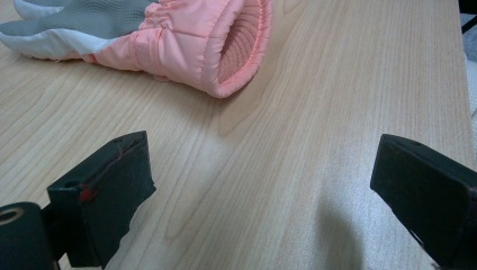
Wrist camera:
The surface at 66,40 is 0.022 m above the work surface.
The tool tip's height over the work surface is 0.016 m.
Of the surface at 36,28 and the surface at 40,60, the surface at 36,28 is higher.
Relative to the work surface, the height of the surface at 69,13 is 0.030 m.
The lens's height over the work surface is 0.116 m.
